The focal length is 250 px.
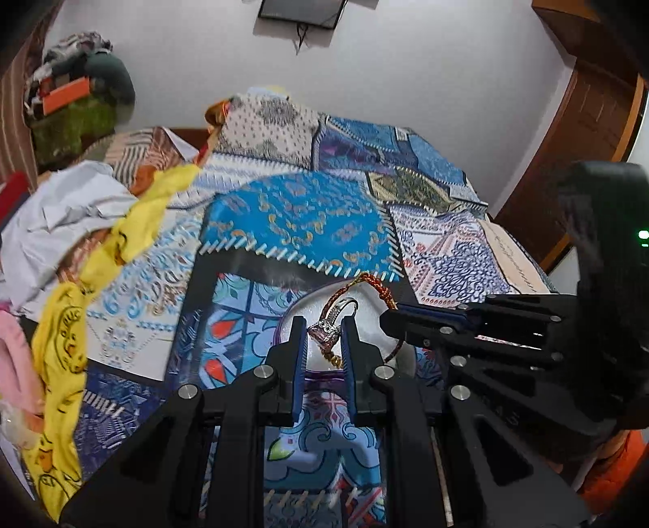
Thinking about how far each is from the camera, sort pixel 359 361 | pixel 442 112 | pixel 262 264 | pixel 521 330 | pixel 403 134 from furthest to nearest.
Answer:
pixel 442 112 > pixel 403 134 > pixel 262 264 > pixel 521 330 > pixel 359 361

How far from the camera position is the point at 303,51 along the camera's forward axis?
0.97 m

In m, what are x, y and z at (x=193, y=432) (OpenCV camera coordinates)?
(-0.037, 0.048, 0.051)

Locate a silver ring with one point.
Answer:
(324,330)

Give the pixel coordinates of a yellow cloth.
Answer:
(102, 252)

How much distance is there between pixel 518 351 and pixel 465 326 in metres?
0.05

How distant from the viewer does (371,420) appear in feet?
0.21

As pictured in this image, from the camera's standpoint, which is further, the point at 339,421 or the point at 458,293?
the point at 458,293

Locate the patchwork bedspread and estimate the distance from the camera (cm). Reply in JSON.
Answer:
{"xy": [299, 215], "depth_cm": 28.4}

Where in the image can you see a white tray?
(309,313)

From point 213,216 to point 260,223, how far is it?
5.1cm

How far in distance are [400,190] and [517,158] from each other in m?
2.04

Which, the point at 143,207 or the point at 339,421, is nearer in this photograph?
the point at 339,421

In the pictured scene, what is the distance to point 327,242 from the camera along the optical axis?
27.1 cm

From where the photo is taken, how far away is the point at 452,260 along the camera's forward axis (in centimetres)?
27.3

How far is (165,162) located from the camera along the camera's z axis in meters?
0.67

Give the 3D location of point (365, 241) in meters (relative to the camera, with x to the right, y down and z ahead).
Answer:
(0.046, -0.023, 0.284)

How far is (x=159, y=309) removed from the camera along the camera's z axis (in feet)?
0.61

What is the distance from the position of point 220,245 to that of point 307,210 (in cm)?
11.9

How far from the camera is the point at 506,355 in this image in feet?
0.27

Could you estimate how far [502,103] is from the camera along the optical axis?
1.20m
